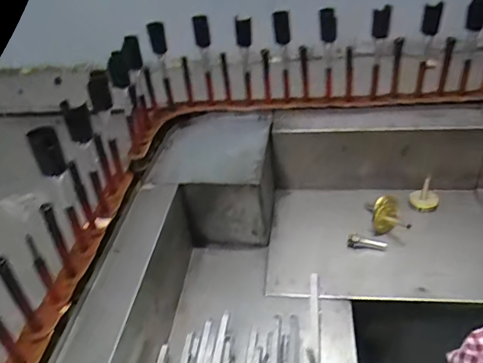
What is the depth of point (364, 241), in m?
1.013
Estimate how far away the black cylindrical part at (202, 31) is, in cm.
108.2
